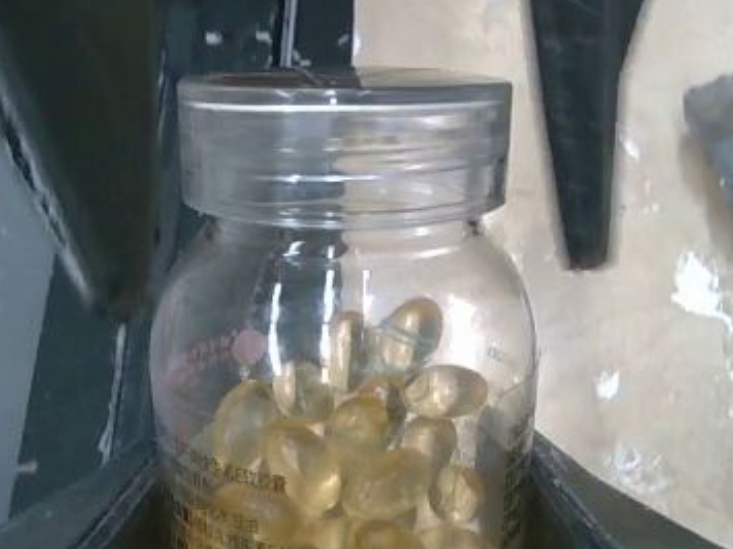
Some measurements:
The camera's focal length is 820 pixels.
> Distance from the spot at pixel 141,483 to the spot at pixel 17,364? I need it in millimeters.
roughly 312 millimetres
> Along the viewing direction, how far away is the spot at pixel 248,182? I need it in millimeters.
roughly 86 millimetres
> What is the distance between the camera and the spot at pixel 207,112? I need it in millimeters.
roughly 86 millimetres
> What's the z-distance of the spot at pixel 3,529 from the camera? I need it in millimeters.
roughly 89 millimetres
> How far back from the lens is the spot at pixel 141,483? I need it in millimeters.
roughly 104 millimetres
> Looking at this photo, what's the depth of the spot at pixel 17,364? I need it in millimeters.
roughly 384 millimetres
